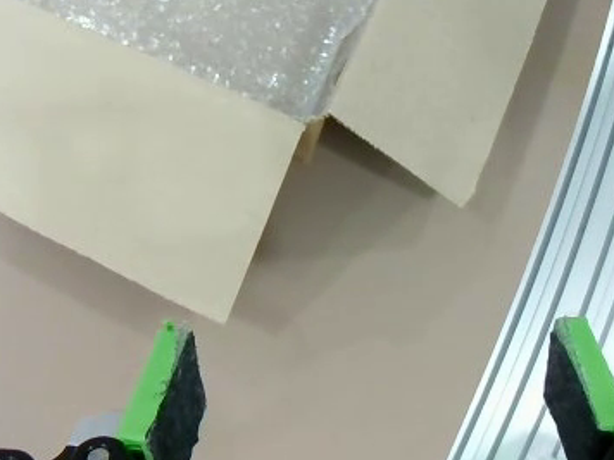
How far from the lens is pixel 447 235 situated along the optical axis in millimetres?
401

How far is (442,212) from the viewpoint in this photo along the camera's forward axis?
402 mm

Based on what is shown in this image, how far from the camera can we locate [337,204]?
401 mm

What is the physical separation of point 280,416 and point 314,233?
120 millimetres

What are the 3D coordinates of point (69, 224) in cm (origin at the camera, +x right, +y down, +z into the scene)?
(-14.1, -0.1, 35.4)

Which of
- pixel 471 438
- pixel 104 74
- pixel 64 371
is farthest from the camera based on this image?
pixel 471 438

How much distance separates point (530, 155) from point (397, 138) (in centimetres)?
13.4

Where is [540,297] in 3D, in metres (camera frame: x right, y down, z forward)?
(0.214, 0.065, 0.548)

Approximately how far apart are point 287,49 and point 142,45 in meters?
0.099

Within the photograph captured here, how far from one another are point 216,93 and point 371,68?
0.079 metres

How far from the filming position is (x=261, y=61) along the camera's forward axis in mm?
400

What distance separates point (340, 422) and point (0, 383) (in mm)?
232

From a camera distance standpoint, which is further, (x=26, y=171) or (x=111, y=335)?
(x=111, y=335)

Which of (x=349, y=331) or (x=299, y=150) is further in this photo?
(x=349, y=331)

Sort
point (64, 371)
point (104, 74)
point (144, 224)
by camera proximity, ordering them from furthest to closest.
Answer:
point (64, 371), point (144, 224), point (104, 74)

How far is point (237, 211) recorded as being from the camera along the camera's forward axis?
0.329 m

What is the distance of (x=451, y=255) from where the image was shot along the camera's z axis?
0.400m

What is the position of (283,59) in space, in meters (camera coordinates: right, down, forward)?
(-0.016, -0.112, 0.400)

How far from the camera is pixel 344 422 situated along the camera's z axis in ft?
1.286

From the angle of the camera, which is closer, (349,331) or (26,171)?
(26,171)

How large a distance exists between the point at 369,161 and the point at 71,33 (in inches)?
7.97

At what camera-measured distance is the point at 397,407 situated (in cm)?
39.3

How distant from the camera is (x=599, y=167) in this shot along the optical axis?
1.829 ft
